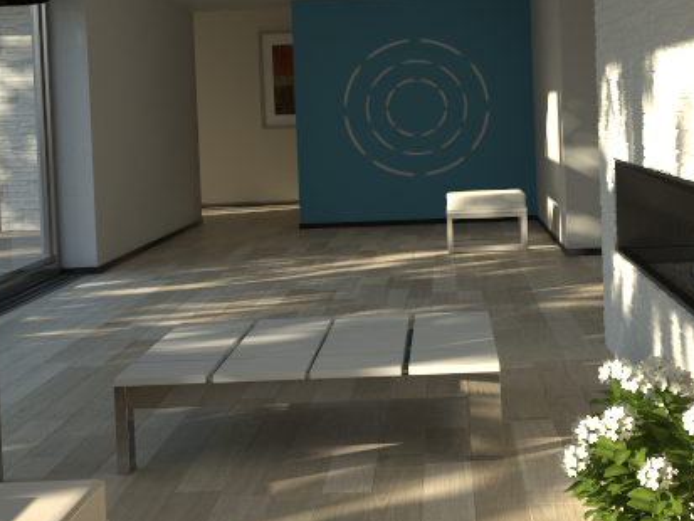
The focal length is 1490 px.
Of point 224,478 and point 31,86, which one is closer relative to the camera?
point 224,478

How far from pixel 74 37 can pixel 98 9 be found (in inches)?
18.7

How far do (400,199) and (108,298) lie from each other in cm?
522

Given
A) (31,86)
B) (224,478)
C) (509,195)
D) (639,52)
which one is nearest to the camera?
(224,478)

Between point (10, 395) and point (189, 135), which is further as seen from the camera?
point (189, 135)

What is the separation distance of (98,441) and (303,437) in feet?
2.39

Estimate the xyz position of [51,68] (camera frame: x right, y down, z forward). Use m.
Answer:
(-2.13, -1.40, 10.91)

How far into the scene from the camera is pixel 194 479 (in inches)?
186

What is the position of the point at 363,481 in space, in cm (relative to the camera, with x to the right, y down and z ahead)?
(5, 67, 458)

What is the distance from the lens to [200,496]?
178 inches

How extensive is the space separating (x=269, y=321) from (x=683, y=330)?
1.93 m

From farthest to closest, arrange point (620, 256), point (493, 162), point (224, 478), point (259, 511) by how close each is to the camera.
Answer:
1. point (493, 162)
2. point (620, 256)
3. point (224, 478)
4. point (259, 511)

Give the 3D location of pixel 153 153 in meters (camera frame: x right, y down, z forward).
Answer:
(-1.69, -0.94, 13.25)

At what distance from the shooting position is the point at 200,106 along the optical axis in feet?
59.6

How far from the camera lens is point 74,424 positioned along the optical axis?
18.6 ft

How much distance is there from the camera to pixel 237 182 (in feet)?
59.8

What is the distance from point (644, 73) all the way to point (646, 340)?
101 centimetres

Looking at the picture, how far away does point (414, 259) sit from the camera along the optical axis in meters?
11.1

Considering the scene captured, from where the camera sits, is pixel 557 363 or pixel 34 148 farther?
pixel 34 148

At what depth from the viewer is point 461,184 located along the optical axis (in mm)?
14244

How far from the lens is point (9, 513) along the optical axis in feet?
9.78

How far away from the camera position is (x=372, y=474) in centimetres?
466

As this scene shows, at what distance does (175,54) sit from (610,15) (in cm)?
886
